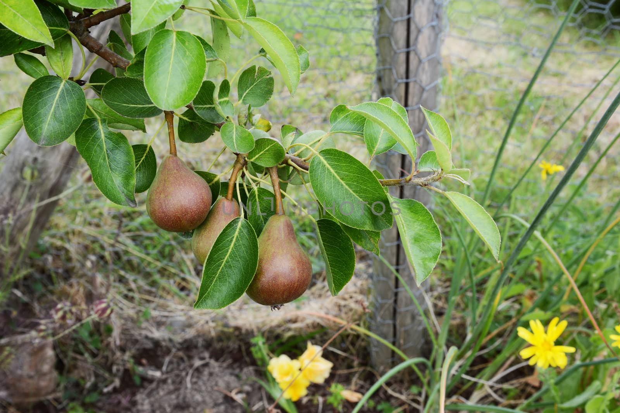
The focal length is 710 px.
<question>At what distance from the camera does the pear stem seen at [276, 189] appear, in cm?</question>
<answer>~58.5 centimeters.</answer>
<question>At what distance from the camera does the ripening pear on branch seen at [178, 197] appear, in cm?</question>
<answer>~57.3 centimeters.</answer>
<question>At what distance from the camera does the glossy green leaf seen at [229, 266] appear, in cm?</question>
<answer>~55.3 centimeters.</answer>
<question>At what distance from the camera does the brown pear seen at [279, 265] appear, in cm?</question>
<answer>~56.8 centimeters.</answer>
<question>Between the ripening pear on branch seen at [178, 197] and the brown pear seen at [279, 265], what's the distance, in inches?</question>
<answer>~3.9 inches.</answer>
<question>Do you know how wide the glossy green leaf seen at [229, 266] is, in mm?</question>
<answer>~40 millimeters.</answer>
